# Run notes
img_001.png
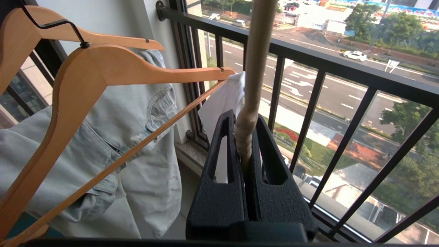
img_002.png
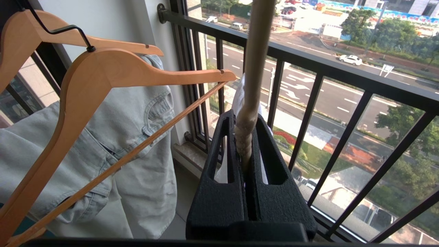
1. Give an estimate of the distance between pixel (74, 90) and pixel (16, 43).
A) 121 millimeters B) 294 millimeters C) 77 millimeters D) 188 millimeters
D)
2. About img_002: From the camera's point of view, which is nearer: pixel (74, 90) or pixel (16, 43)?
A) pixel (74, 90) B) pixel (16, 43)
A)
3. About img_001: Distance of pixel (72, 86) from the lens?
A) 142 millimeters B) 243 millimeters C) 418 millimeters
B)
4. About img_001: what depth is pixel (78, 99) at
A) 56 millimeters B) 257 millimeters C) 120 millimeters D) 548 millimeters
B)
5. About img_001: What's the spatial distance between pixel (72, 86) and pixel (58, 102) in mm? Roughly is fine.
23 millimeters
